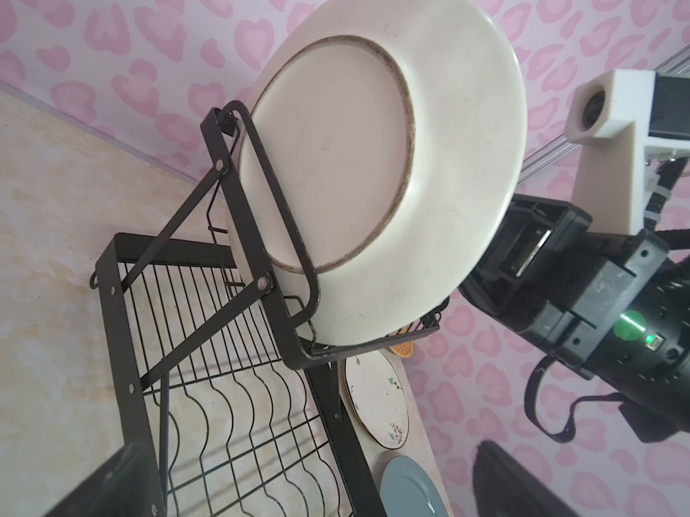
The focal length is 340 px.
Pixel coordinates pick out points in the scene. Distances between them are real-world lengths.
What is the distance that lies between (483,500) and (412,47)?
185mm

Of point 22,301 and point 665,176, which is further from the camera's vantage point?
point 22,301

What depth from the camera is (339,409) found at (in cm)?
49.3

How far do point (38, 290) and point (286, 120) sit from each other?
310 mm

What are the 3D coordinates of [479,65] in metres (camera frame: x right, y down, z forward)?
(0.063, -0.087, 0.174)

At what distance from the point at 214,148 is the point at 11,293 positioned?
258mm

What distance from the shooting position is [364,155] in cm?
19.5

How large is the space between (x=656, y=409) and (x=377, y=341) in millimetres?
157

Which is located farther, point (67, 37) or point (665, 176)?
point (67, 37)

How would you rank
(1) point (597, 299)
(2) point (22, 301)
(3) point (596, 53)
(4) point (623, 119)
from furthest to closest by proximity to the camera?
(3) point (596, 53)
(2) point (22, 301)
(4) point (623, 119)
(1) point (597, 299)

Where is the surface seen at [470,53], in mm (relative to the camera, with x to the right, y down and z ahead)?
(60, -93, 175)

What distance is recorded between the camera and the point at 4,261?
0.989 ft

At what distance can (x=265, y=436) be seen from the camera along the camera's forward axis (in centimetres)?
44.1

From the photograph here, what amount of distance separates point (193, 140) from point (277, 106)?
404mm

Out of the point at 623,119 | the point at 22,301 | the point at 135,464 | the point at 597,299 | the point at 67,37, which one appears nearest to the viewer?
the point at 135,464

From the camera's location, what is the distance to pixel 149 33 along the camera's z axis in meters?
0.429

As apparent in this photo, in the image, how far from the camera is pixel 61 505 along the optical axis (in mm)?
63

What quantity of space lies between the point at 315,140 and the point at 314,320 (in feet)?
0.344

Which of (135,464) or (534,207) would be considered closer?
(135,464)

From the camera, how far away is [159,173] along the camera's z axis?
20.72 inches

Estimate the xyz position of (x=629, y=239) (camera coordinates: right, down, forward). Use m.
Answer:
(0.134, -0.008, 0.178)

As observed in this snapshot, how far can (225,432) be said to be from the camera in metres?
0.397

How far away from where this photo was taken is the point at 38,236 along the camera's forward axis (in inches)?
13.28
